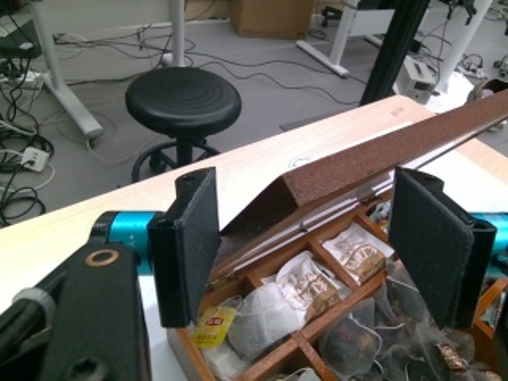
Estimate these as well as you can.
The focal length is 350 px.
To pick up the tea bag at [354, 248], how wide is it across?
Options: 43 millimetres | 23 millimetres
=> 43 millimetres
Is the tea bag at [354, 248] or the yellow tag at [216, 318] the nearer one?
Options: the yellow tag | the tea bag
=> the yellow tag
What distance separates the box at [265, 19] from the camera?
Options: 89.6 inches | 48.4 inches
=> 89.6 inches
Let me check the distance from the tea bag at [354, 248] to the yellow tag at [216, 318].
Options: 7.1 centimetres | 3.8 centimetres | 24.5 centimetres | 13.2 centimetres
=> 13.2 centimetres
